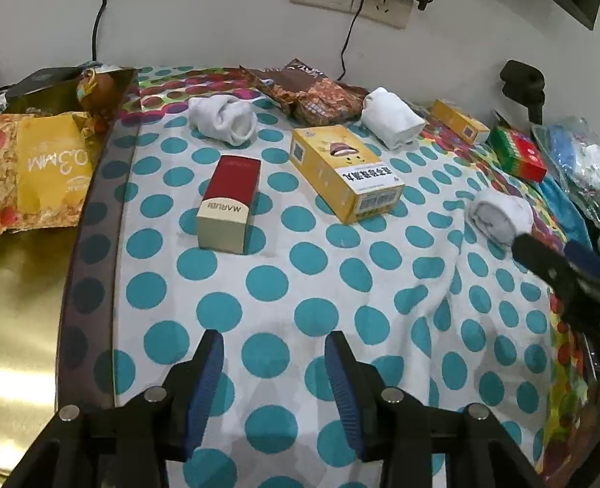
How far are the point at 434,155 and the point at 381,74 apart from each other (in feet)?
0.598

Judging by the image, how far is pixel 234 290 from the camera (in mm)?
163

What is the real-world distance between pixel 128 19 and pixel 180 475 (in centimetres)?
53.1

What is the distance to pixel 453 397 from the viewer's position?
14.3cm

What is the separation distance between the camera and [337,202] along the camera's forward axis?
210 millimetres

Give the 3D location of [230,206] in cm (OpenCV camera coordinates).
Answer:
(-3.9, -2.1, 16.4)

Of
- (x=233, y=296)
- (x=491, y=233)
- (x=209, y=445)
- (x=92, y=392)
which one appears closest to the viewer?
(x=92, y=392)

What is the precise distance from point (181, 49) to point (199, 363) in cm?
45.0

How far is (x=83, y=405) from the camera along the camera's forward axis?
0.076 metres

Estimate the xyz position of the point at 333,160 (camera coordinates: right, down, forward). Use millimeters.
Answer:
(25, -61, 209)

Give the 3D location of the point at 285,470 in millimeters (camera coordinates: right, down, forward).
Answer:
(-4, 102, 107)

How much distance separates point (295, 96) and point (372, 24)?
0.221m

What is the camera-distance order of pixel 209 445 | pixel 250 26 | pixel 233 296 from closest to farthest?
pixel 209 445 → pixel 233 296 → pixel 250 26

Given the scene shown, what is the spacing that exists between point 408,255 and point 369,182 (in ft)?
0.195

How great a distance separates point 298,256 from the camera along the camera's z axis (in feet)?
0.611

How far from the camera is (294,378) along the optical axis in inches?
5.40

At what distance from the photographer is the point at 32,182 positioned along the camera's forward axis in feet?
0.437

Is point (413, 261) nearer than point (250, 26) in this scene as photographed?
Yes

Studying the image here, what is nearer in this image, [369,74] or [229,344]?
[229,344]

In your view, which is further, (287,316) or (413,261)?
(413,261)

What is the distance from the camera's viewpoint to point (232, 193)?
17.0 cm

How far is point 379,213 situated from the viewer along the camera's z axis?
0.223 m

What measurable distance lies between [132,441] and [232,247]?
0.130m
